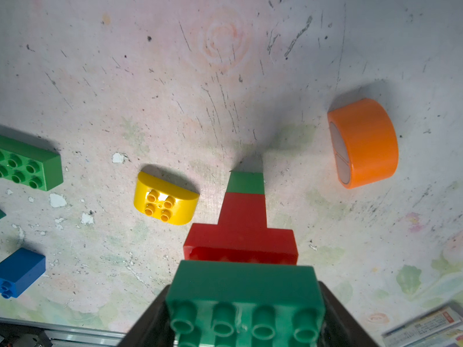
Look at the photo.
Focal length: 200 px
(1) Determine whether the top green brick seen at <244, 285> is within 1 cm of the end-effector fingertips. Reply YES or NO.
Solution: NO
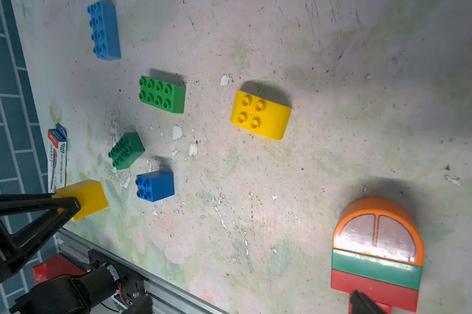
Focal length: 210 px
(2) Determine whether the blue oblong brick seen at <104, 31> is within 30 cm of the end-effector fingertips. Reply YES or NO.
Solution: NO
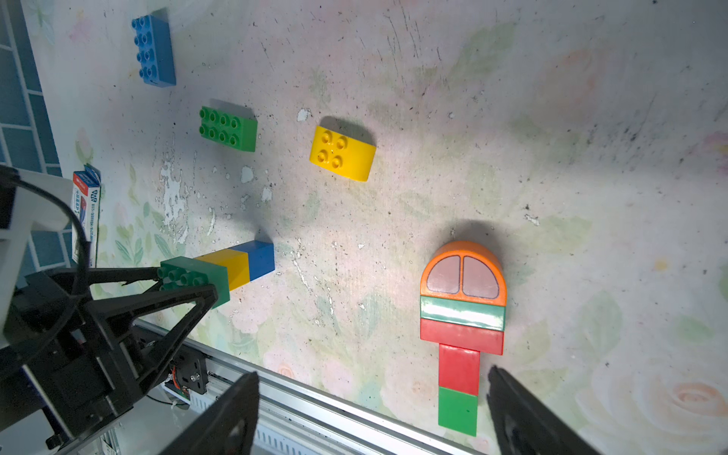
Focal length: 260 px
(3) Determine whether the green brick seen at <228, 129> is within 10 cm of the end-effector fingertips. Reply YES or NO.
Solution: NO
